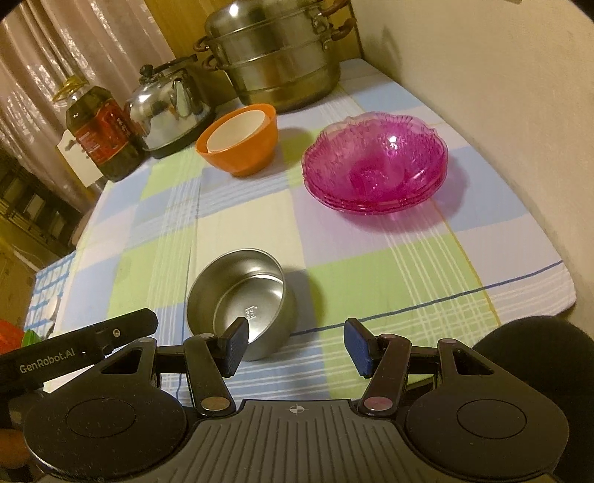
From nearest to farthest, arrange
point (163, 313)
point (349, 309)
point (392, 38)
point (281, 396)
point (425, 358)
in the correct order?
point (425, 358) < point (281, 396) < point (349, 309) < point (163, 313) < point (392, 38)

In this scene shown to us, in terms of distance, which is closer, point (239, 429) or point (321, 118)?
point (239, 429)

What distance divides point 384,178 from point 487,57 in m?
0.232

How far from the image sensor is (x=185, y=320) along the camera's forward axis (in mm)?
339

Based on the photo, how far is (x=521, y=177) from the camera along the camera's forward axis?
0.260 metres

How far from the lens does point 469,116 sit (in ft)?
1.077

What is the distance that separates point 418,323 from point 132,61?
183.4 cm

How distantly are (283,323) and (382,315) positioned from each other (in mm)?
97

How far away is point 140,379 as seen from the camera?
0.200 ft

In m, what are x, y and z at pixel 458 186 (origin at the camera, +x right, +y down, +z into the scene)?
(0.214, -0.093, 0.313)

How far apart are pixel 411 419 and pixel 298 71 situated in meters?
0.584

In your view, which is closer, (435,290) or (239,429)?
(239,429)

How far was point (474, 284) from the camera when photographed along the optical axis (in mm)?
242

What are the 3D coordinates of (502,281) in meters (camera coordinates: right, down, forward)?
(0.215, 0.025, 0.230)

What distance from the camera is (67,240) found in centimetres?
178.2

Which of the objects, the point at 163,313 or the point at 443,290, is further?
the point at 163,313

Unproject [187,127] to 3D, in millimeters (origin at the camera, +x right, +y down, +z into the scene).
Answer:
(-268, -322, 601)

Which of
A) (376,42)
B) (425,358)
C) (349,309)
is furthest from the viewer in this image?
(376,42)

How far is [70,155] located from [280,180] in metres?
1.645

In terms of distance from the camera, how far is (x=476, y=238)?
0.267m

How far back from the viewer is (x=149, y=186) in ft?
1.917

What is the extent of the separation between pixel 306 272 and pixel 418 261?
0.126 meters

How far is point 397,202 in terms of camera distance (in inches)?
10.48
